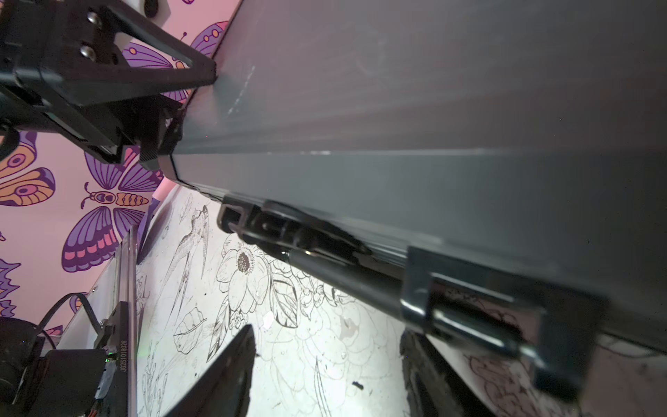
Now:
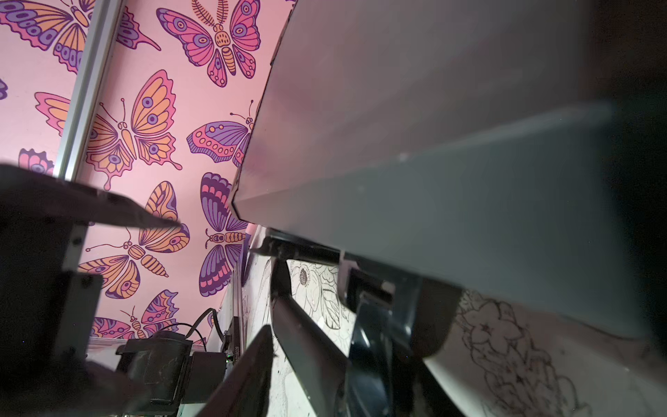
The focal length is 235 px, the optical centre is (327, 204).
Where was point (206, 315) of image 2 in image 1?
[69, 298]
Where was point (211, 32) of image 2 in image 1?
out of view
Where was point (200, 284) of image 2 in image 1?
[64, 254]
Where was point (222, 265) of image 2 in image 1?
[105, 233]
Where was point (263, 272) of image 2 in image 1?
[177, 250]
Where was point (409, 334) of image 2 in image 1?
moved
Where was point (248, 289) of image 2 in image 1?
[148, 268]
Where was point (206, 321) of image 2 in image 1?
[67, 306]
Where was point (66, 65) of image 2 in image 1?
out of view
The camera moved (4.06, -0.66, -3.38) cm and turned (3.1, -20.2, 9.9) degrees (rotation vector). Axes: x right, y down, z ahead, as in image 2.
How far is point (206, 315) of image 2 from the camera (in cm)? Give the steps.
Same point in image 1: (69, 298)
Lens distortion: small, but non-square pixels can throw off triangulation
Depth by eye ~ 68.9 cm
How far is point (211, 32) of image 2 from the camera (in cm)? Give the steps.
Same point in image 1: out of view, so can't triangulate
Depth by eye ~ 52.5 cm
